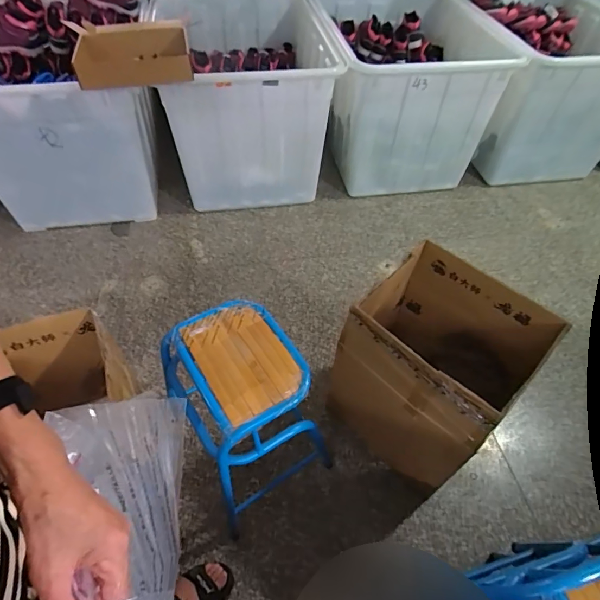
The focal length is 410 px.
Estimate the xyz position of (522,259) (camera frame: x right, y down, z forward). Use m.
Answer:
(0.938, -0.173, 1.740)

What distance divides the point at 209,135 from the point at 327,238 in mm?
665

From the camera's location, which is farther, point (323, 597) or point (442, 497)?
point (442, 497)

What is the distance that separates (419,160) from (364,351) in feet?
4.009

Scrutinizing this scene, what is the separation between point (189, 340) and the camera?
3.097 feet

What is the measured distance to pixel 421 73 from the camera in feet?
4.974

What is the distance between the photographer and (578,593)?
0.526 m

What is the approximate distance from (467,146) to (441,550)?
62.70 inches

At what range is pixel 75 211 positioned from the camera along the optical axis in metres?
1.814

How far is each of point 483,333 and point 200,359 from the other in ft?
2.486

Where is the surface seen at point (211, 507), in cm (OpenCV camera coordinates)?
(-25.1, 58.6, 116.5)

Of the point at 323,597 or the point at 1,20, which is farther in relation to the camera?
the point at 1,20

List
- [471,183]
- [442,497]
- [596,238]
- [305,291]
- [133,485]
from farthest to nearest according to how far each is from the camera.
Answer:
[471,183] → [596,238] → [305,291] → [442,497] → [133,485]

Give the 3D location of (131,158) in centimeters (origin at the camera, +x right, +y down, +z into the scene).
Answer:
(-68.8, -57.8, 167.9)

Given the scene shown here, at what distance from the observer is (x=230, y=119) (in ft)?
5.439

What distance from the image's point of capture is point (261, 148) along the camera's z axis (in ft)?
5.748

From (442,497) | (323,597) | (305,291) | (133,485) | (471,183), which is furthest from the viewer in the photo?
(471,183)

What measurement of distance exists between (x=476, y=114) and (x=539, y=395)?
114.9 cm

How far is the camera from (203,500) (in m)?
1.175

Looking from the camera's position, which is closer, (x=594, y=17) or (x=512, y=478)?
(x=512, y=478)

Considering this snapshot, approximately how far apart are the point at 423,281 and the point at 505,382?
360mm

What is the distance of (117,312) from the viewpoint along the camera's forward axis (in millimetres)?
1585

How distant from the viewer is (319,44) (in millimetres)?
1710
